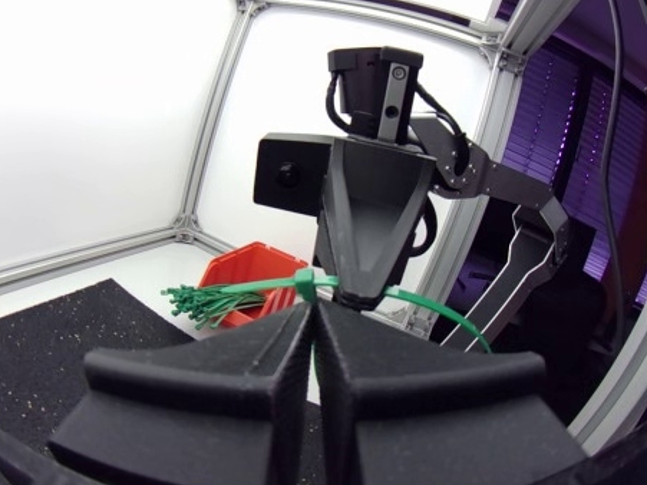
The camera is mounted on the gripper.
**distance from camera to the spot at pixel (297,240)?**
Looks like 34.3 inches.

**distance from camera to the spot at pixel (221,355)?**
Looks like 2.1 inches.

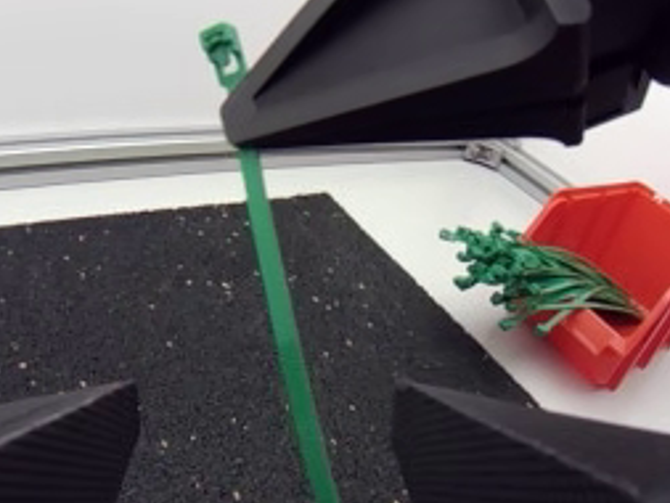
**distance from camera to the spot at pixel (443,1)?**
Looks like 4.1 inches.

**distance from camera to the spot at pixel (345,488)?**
Looks like 13.1 inches.

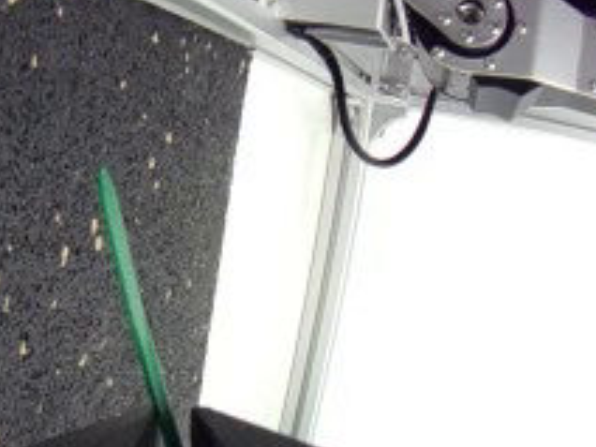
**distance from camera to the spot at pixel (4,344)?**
Looks like 7.5 inches.

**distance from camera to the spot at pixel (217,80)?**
Looks like 12.9 inches.

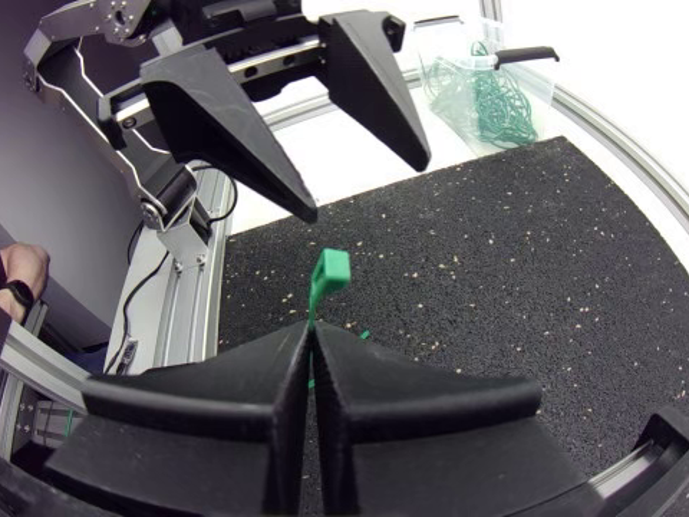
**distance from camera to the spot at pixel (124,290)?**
Looks like 19.3 inches.

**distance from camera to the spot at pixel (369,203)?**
Looks like 17.6 inches.

